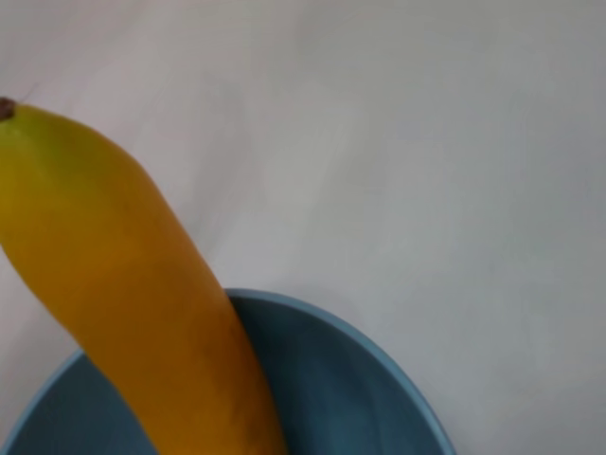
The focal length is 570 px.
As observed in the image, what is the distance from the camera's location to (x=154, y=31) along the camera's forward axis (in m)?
0.35

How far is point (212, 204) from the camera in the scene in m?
0.29

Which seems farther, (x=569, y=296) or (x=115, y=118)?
(x=115, y=118)

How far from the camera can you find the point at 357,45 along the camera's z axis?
0.32m

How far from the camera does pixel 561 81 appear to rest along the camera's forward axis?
0.28m

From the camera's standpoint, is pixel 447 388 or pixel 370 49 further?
pixel 370 49

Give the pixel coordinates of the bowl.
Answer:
(360,380)

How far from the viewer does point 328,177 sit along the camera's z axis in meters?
0.28

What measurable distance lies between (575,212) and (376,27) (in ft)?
0.48

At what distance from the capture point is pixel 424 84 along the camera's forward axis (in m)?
0.30

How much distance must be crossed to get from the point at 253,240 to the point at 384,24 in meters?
0.14

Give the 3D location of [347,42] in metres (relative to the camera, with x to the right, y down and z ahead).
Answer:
(0.021, -0.103, 0.317)

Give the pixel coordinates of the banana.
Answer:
(123,284)

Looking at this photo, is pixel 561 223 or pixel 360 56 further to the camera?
pixel 360 56

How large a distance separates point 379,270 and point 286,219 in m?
0.05

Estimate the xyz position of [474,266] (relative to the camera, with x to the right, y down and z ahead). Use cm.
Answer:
(7.2, 1.6, 24.9)

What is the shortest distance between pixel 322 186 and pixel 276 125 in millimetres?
48

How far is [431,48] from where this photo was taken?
304 millimetres

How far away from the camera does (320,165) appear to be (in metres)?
0.29
